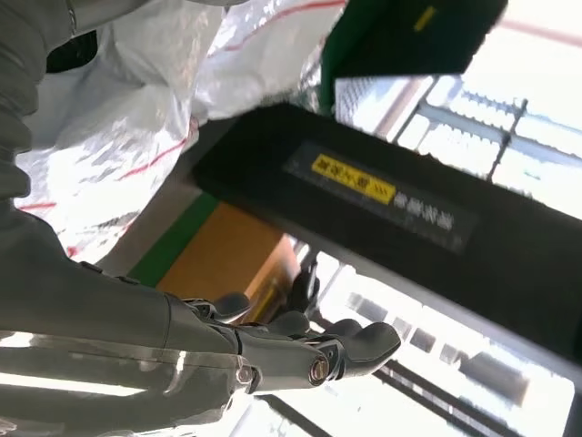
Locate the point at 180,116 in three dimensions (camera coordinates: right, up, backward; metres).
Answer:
(-0.069, 0.063, -0.244)

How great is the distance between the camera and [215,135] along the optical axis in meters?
0.453

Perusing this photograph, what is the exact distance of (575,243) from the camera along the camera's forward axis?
36.0 cm

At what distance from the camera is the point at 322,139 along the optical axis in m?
0.451

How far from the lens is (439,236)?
376mm

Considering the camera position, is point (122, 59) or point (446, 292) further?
point (446, 292)

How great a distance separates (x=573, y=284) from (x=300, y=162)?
0.931 ft

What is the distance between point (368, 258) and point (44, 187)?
268 mm

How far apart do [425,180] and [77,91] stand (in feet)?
1.066

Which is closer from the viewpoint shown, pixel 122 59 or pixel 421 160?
pixel 122 59

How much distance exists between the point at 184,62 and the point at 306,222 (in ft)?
0.681

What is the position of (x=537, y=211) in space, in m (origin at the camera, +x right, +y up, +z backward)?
(0.243, 0.007, -0.381)

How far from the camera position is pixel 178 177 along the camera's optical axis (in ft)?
1.407

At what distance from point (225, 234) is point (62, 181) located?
344mm

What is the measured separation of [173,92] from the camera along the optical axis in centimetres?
22.9

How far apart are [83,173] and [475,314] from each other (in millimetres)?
321

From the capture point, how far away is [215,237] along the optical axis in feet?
1.825

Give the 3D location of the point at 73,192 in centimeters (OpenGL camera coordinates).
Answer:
(-12.6, 1.5, -22.7)

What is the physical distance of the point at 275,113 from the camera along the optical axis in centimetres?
47.9

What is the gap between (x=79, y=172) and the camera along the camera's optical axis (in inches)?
8.62
